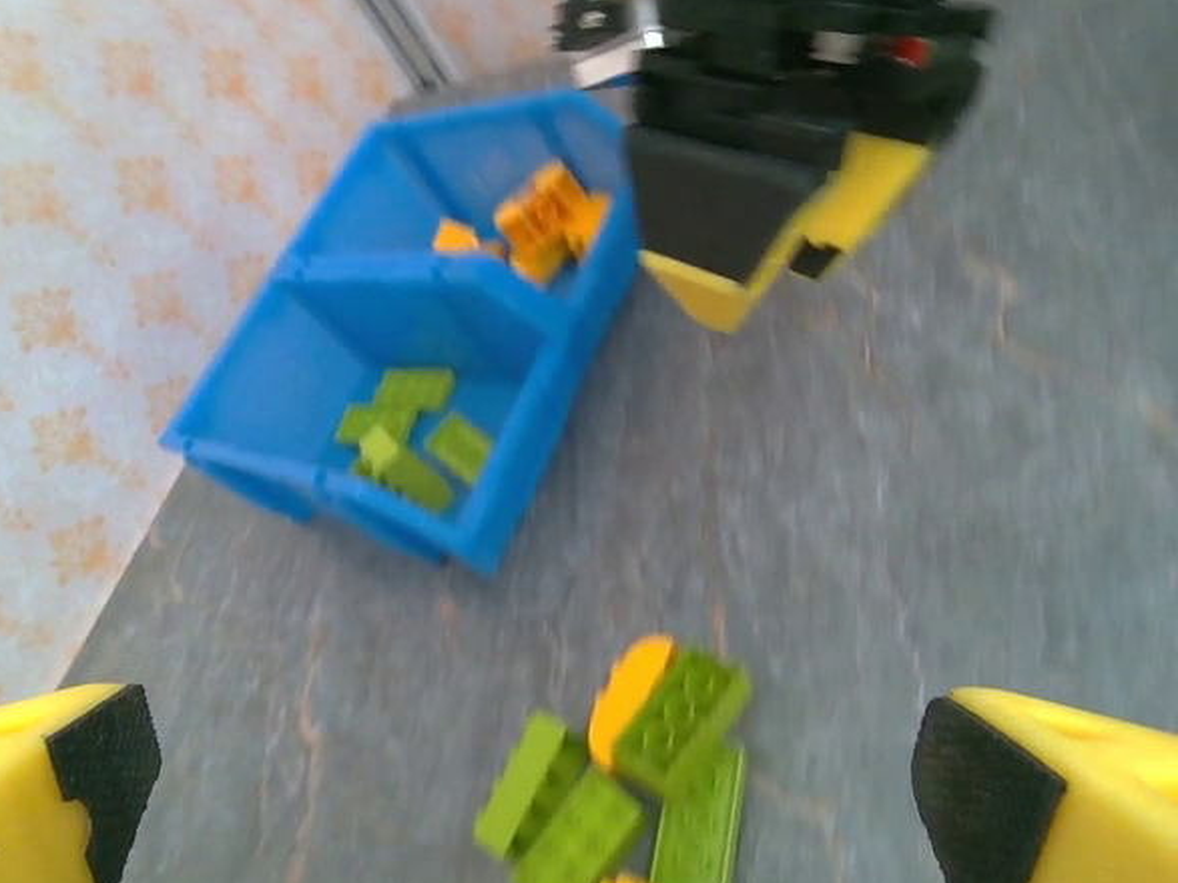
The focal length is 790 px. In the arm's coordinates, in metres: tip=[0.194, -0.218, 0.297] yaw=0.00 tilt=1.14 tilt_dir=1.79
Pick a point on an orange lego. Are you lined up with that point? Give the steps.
Orange lego: pixel (641, 669)
Spot straight below the gripper: below the picture
Error right in the picture ~ -0.075 m
Error up in the picture ~ 0.104 m
Picture right, in the arm's axes = (cos(yaw), sin(yaw)) = (cos(0.00), sin(0.00)) = (1.000, 0.000)
Picture up, in the arm's axes = (-sin(yaw), cos(yaw)) = (0.000, 1.000)
Move = error right * picture right + error up * picture up = -0.075 * (1.000, 0.000) + 0.104 * (0.000, 1.000) = (-0.075, 0.104) m
Goal = tip + move = (0.194, -0.218) + (-0.075, 0.104) = (0.119, -0.114) m
Length of the move = sqrt((-0.075)**2 + 0.104**2) = 0.128 m
Lined up (within 0.02 m)? 0.128 >= 0.02, so no
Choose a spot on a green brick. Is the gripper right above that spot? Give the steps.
Green brick: pixel (699, 837)
Spot straight below the gripper: below the picture
Error right in the picture ~ -0.062 m
Error up in the picture ~ 0.034 m
Picture right, in the arm's axes = (cos(yaw), sin(yaw)) = (cos(0.00), sin(0.00)) = (1.000, 0.000)
Picture up, in the arm's axes = (-sin(yaw), cos(yaw)) = (0.000, 1.000)
Move = error right * picture right + error up * picture up = -0.062 * (1.000, 0.000) + 0.034 * (0.000, 1.000) = (-0.062, 0.034) m
Goal = tip + move = (0.194, -0.218) + (-0.062, 0.034) = (0.132, -0.184) m
Length of the move = sqrt((-0.062)**2 + 0.034**2) = 0.071 m
Lined up (within 0.02 m)? 0.071 >= 0.02, so no
